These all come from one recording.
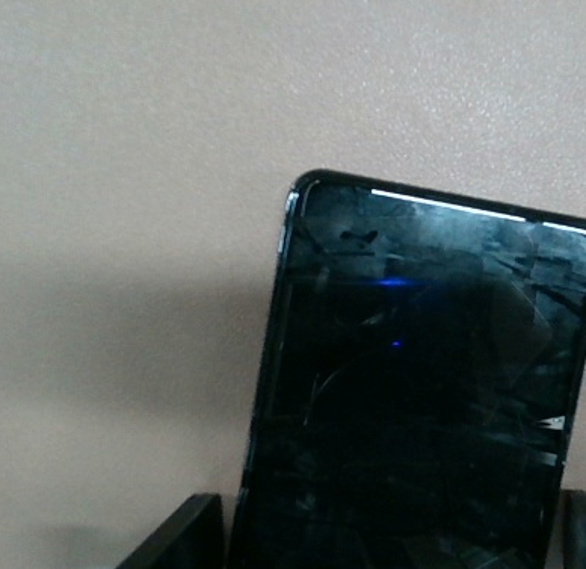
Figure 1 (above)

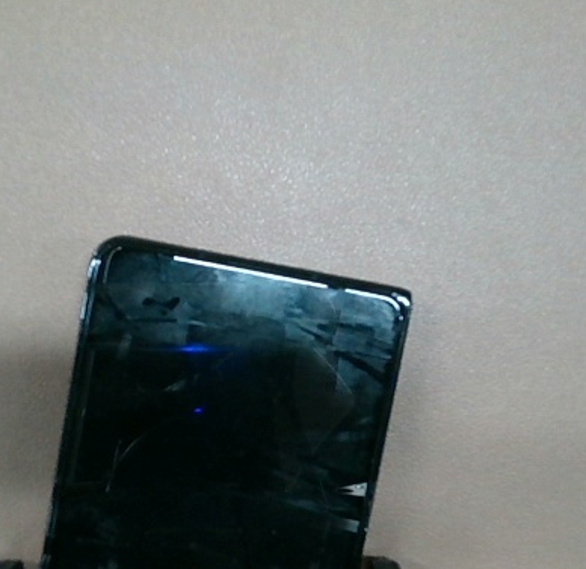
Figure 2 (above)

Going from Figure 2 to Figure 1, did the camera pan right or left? left
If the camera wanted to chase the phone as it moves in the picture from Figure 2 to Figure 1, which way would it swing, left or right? right
